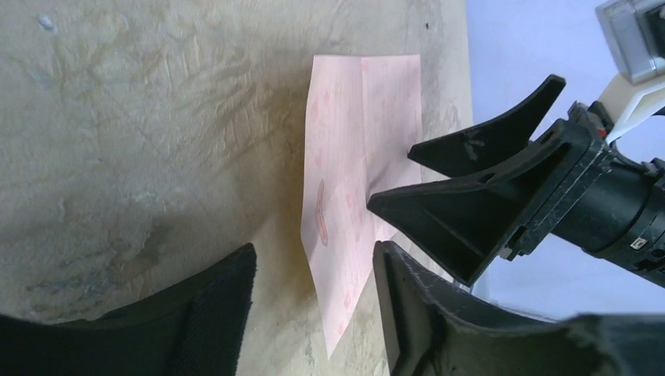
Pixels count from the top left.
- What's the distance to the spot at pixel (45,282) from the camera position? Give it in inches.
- around 3.5 in
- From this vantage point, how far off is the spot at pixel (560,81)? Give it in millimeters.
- around 226 mm
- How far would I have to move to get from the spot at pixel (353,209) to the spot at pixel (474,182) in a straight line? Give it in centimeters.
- around 7.8 cm
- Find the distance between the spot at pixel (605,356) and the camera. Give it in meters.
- around 0.031 m
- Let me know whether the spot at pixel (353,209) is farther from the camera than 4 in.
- yes
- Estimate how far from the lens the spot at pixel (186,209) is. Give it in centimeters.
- around 12.3 cm
